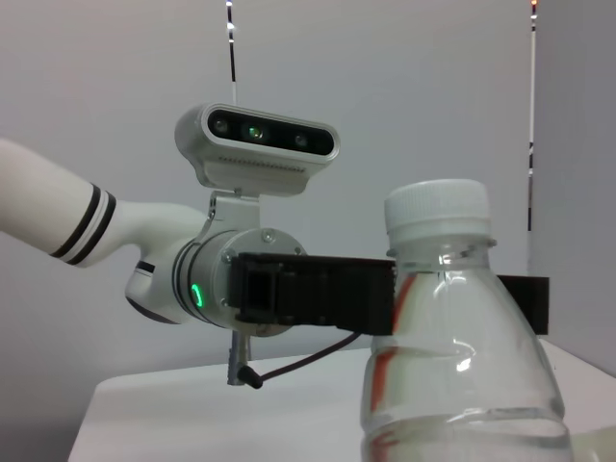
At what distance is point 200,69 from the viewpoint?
0.72 meters

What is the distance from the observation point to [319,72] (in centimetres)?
74.0

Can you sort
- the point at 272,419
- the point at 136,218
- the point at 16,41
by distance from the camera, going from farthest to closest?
the point at 16,41, the point at 272,419, the point at 136,218

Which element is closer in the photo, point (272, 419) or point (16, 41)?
point (272, 419)

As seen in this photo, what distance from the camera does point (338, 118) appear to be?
75.4cm

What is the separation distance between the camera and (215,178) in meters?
0.33

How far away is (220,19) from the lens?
27.99 inches

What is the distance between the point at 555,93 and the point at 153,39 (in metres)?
0.50

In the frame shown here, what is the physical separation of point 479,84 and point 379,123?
143 mm

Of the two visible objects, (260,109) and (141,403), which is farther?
(260,109)

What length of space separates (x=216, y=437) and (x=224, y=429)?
1.7 cm

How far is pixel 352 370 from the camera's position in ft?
2.39

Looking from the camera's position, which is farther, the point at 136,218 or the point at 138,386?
the point at 138,386

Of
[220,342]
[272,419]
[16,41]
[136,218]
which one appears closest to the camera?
[136,218]

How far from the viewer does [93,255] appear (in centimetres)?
42.3

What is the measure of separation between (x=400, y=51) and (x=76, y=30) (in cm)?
39.4

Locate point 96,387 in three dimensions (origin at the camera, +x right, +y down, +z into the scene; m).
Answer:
(-0.260, 0.185, 0.703)

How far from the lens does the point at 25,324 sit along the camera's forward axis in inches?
28.78

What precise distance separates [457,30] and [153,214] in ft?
1.66

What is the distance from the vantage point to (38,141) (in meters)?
0.70

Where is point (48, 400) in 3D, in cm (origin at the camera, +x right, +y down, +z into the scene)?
(-33.9, 21.4, 75.0)

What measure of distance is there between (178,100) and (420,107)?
1.016ft

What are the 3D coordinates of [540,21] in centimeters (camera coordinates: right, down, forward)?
(29.2, -27.3, 76.1)
